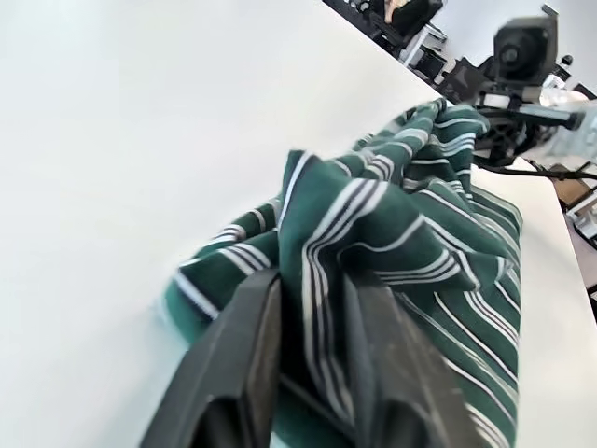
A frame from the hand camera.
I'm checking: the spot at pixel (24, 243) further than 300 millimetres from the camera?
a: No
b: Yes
a
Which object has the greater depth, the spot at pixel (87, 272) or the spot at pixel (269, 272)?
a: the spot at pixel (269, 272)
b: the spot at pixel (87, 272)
b
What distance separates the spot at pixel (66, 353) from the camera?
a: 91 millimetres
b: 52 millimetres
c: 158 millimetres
a
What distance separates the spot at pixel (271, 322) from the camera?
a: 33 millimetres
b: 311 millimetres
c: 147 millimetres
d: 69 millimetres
d
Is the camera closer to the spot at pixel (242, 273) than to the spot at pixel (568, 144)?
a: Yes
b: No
a
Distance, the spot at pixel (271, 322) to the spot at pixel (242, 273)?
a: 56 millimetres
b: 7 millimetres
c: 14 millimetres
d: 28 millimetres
d
